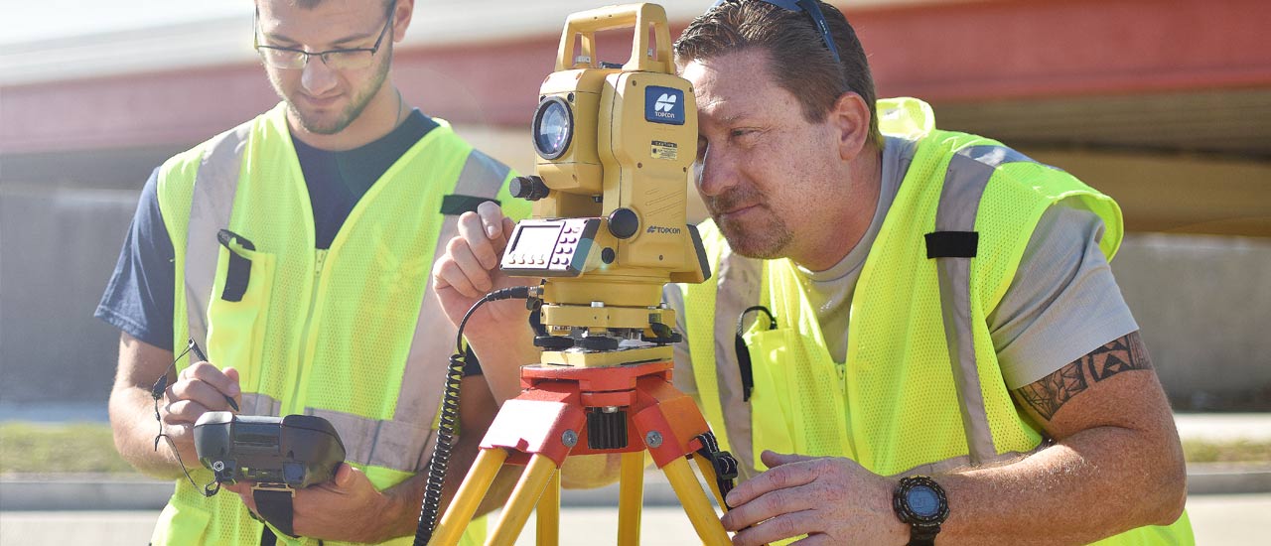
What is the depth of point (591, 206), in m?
3.012
